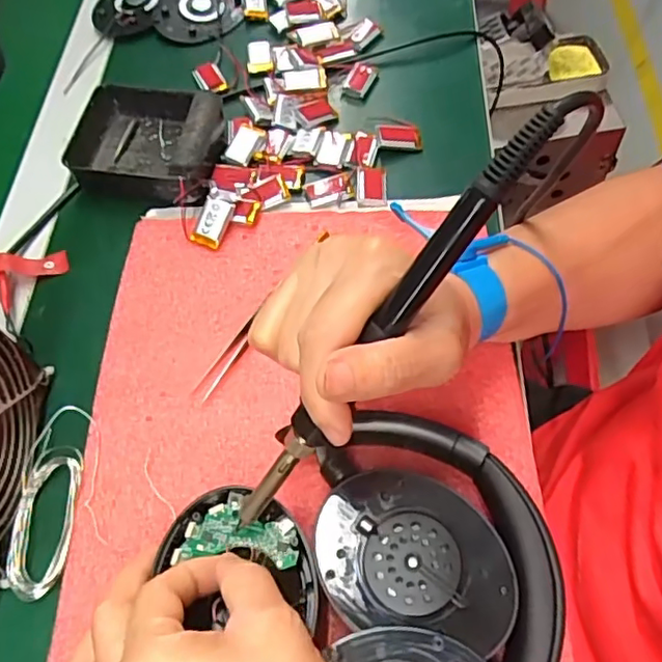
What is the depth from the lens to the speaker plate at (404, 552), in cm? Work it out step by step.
Edges: (317, 566), (514, 566)
Actual size parallel to the image plane ≈ 8.5 cm
Size in the image = 514 − 317 = 197 px
Focal length ≈ 620 px
Depth = focal length × actual size / size in the image = 620 × 8.5 / 197 = 26.8 cm
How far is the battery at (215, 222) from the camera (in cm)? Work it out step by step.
Edges: (221, 196), (200, 245)
Actual size parallel to the image plane ≈ 3.4 cm
Size in the image = √((221 − 200)² + (245 − 196)²) = 53 px
Depth = focal length × actual size / size in the image = 620 × 3.4 / 53 = 39.8 cm
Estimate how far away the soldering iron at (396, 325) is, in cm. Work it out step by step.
Edges: (600, 96), (244, 499)
Actual size parallel to the image plane ≈ 20.7 cm
Size in the image = √((600 − 244)² + (499 − 96)²) = 538 px
Depth = focal length × actual size / size in the image = 620 × 20.7 / 538 = 23.9 cm
